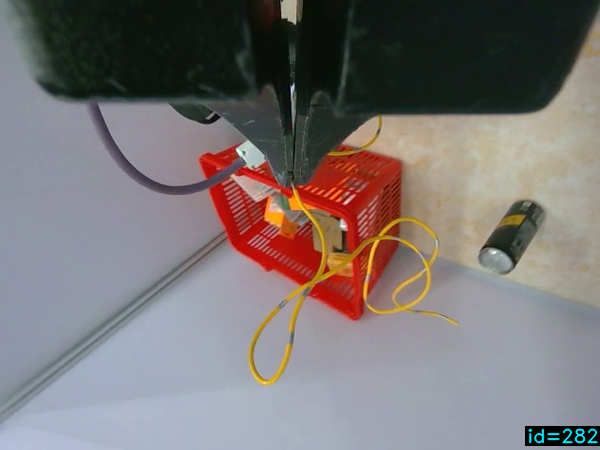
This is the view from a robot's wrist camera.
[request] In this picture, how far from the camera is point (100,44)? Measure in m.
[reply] 0.030
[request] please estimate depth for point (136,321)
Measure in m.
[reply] 1.014
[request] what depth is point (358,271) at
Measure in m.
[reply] 0.707
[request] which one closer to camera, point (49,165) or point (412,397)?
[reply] point (412,397)
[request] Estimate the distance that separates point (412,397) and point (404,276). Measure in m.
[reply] 0.293
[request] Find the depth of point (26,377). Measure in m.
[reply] 0.894
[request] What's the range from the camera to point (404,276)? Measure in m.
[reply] 0.876
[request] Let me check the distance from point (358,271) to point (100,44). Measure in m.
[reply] 0.699
